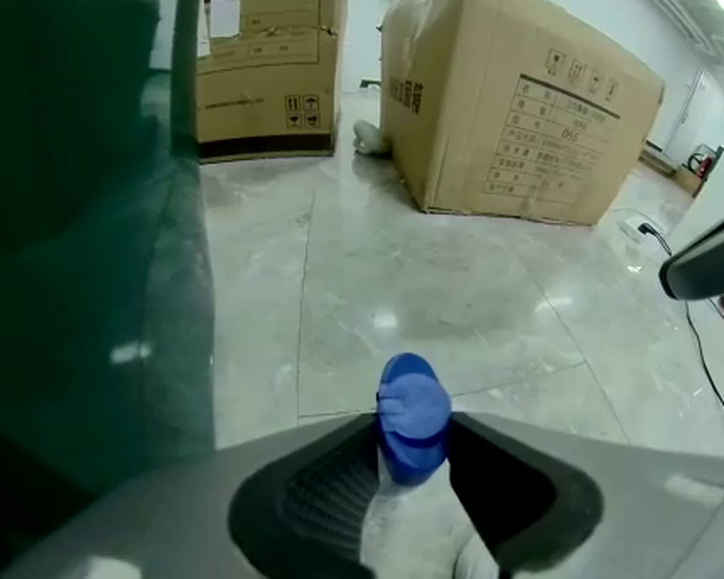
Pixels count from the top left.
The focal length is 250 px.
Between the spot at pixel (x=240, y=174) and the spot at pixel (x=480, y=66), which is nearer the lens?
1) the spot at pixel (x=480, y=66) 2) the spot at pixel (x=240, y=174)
1)

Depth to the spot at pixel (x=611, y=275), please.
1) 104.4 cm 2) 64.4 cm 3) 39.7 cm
3)

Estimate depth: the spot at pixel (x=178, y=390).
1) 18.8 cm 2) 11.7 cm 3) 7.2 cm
1)

